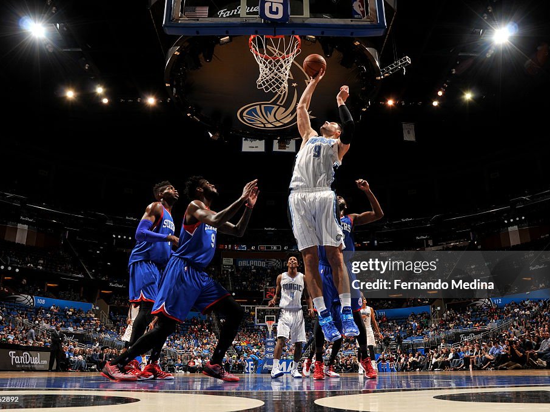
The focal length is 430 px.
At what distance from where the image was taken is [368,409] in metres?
1.62

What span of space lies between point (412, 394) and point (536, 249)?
877 inches

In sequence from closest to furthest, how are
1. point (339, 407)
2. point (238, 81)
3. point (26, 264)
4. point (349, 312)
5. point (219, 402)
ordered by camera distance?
point (339, 407) < point (219, 402) < point (349, 312) < point (238, 81) < point (26, 264)

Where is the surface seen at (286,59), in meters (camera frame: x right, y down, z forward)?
(0.20, -2.54, 7.50)

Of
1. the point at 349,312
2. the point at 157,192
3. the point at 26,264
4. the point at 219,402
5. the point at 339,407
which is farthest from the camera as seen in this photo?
the point at 26,264

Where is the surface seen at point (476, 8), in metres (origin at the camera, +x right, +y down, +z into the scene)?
(5.24, -5.13, 11.21)

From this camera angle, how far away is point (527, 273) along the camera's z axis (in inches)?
787

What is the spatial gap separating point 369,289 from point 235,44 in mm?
19522

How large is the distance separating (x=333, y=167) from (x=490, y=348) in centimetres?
1196

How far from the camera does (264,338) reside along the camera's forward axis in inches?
854

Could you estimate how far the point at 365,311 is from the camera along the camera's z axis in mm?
10217

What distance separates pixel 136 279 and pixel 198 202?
1385 mm

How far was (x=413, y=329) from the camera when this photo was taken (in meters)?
21.1

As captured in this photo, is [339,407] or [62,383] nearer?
[339,407]

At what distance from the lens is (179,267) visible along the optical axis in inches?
150

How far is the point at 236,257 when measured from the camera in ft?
97.0

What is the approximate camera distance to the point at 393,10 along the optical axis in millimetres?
7067

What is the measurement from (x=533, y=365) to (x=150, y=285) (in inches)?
386

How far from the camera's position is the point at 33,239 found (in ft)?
82.6

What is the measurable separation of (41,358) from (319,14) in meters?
12.5

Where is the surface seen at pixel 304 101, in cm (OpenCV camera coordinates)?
(26, -91, 377)

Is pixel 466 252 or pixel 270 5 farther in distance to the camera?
pixel 466 252
